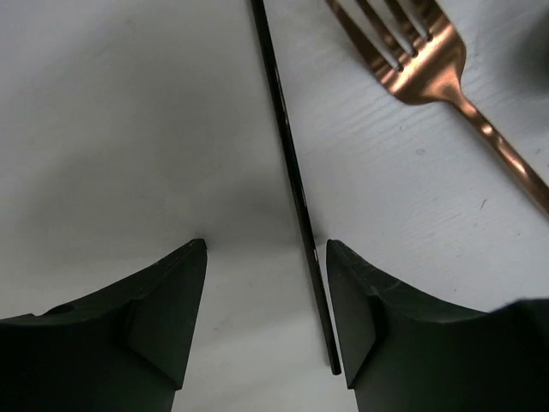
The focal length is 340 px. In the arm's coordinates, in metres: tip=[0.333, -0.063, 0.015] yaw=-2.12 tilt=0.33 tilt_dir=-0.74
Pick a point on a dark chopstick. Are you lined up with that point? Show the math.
Dark chopstick: at (262, 23)
Going straight down, the gripper lands at: (263, 240)
Offset right in the image ≈ 0.001 m
Offset up in the image ≈ 0.088 m
Image right, in the arm's axes = (cos(yaw), sin(yaw)) = (cos(-2.12), sin(-2.12)) = (-0.522, -0.853)
Image up, in the arm's axes = (-sin(yaw), cos(yaw)) = (0.853, -0.522)
Move = offset right * image right + offset up * image up = 0.001 * (-0.522, -0.853) + 0.088 * (0.853, -0.522) = (0.075, -0.047) m
Target = tip + move = (0.333, -0.063) + (0.075, -0.047) = (0.408, -0.110) m
Distance to move = sqrt(0.075^2 + (-0.047)^2) = 0.089 m
Lined up (within 0.02 m)? 0.089 >= 0.02, so no
